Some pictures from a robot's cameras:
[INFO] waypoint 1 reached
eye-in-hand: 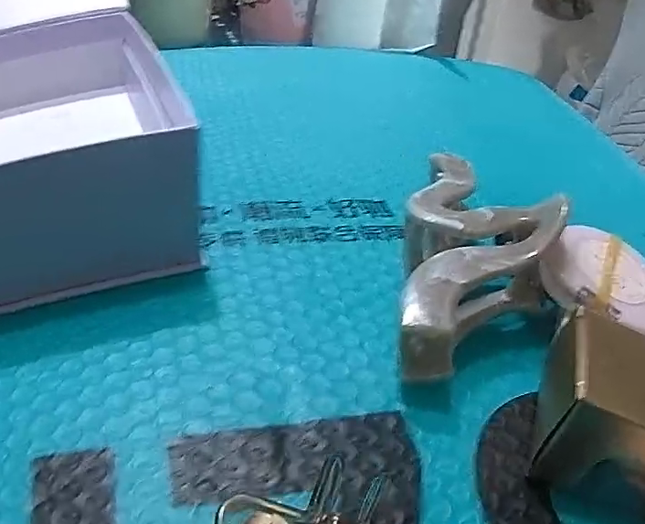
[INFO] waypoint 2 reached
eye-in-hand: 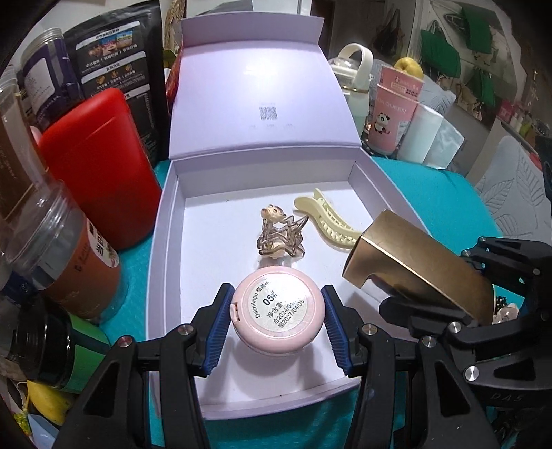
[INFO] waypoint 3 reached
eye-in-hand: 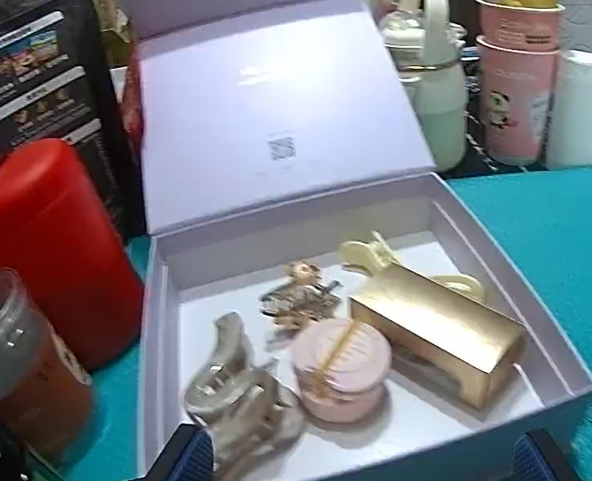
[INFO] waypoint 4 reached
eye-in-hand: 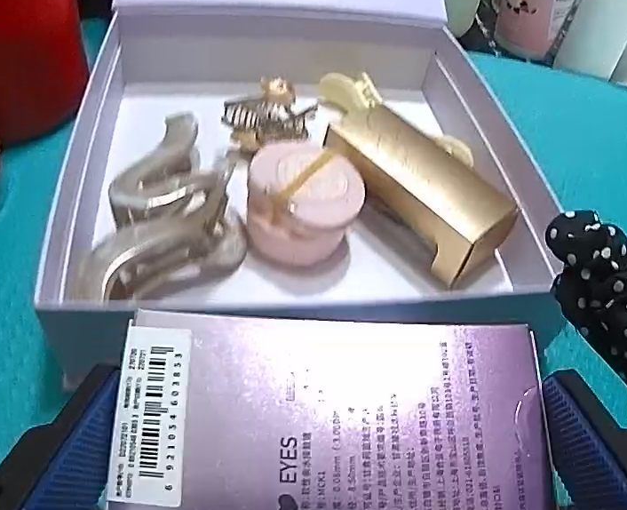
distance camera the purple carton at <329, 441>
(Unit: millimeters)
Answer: Approx. 102 mm
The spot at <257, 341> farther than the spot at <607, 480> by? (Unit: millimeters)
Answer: Approx. 34 mm
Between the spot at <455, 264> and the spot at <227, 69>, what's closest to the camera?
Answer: The spot at <455, 264>
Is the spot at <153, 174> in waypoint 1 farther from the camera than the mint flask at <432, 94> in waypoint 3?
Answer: No
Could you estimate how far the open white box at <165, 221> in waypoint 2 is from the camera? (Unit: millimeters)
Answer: Approx. 159 mm
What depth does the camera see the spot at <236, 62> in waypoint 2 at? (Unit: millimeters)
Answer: Approx. 217 mm
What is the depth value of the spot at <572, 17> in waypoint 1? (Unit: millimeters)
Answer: Approx. 1910 mm
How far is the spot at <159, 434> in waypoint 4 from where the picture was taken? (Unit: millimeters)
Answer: Approx. 99 mm
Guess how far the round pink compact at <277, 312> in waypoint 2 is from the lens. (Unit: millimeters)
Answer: Approx. 98 mm
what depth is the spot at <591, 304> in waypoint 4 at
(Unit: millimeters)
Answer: Approx. 139 mm
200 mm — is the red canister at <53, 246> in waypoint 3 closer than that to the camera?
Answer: No
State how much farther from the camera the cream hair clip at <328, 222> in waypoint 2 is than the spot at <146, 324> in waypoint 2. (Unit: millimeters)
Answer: Approx. 111 mm
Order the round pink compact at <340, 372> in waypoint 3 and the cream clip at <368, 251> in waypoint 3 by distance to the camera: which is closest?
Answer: The round pink compact
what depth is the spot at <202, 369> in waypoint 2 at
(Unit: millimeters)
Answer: Approx. 63 mm
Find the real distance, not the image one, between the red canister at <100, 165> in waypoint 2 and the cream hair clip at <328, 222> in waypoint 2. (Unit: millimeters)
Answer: Approx. 216 mm
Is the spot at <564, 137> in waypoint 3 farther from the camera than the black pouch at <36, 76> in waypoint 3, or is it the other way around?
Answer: The spot at <564, 137> in waypoint 3
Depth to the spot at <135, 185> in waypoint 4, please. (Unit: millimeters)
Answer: Approx. 232 mm
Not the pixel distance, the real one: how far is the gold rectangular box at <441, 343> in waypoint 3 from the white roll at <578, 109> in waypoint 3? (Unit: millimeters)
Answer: Approx. 326 mm
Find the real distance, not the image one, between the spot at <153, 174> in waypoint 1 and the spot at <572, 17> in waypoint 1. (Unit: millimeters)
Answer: Approx. 2231 mm
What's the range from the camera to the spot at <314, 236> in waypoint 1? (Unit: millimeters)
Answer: Approx. 235 mm
